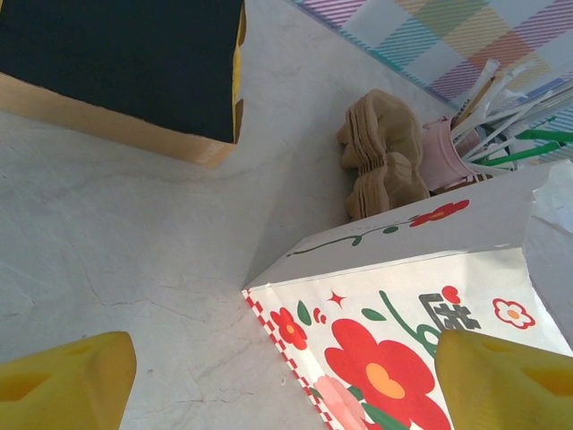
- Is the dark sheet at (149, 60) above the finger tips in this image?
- yes
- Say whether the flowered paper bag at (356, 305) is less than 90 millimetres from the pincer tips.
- no
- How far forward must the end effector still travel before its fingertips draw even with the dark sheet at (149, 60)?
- about 29.6 centimetres
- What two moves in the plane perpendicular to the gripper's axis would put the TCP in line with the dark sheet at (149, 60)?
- 12.5 centimetres left, 6.0 centimetres up
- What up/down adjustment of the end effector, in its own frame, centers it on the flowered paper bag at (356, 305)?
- 9.2 centimetres down
